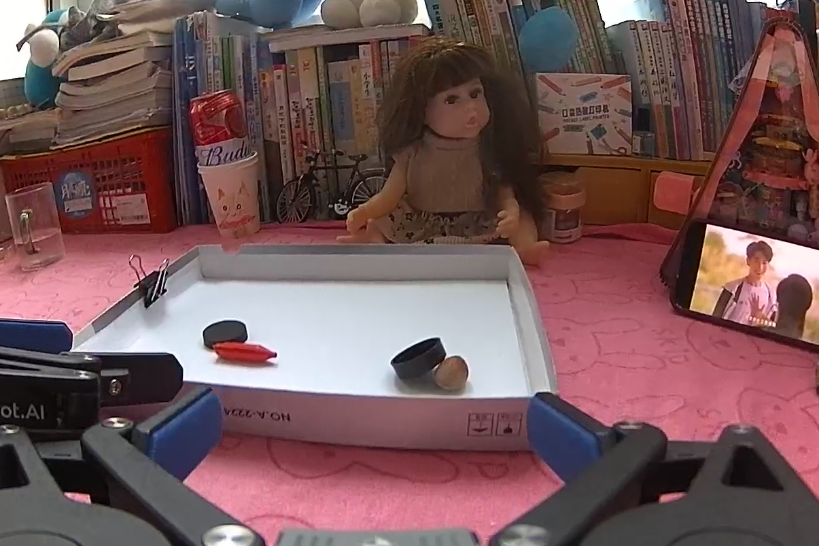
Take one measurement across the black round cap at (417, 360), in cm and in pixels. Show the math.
Real size ≈ 3.3 cm
Endpoints: (395, 372), (444, 347)
Size in pixels = √((444 − 395)² + (372 − 347)²) = 55 px
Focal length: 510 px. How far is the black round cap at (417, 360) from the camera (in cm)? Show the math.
Depth = focal length × real size ÷ size in pixels = 510 × 3.3 ÷ 55 = 30.6 cm
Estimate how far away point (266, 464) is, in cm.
24.2
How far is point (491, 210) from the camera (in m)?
0.513
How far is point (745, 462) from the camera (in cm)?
6.8
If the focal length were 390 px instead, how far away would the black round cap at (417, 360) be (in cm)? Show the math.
Depth = focal length × real size ÷ size in pixels = 390 × 3.3 ÷ 55 = 23.4 cm
